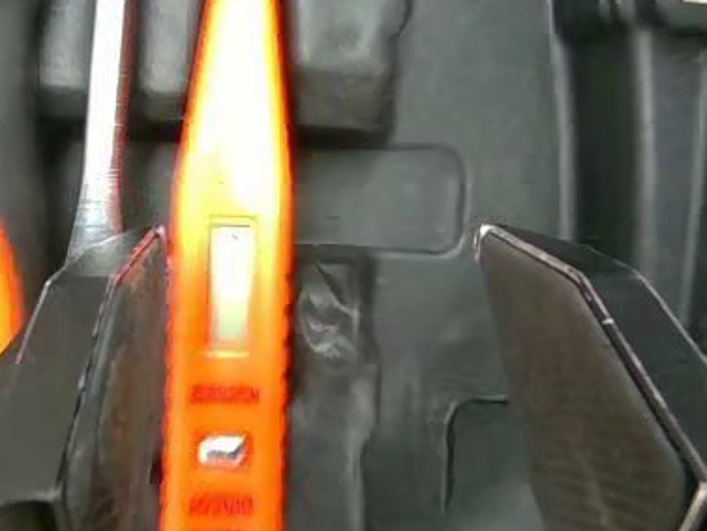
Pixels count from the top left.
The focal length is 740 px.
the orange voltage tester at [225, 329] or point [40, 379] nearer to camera point [40, 379]
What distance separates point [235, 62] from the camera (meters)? 0.112 m
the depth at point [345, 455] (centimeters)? 12.9 cm
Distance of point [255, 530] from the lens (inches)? 4.3 in
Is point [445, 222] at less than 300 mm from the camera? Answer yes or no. yes
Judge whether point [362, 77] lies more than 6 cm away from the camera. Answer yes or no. yes
